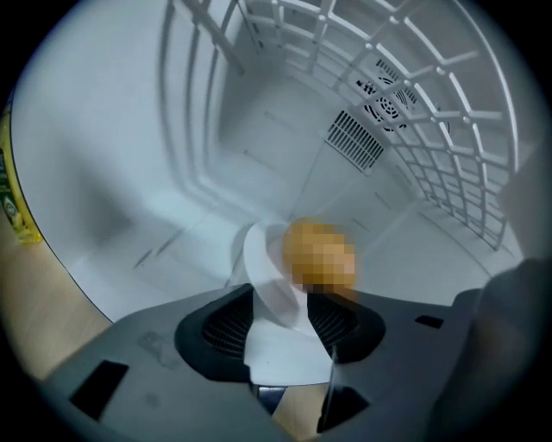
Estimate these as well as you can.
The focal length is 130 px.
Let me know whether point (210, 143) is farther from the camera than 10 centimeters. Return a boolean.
true

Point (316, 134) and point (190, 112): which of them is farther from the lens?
point (316, 134)

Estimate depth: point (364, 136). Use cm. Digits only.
14.5

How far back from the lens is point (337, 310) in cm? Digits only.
5.9

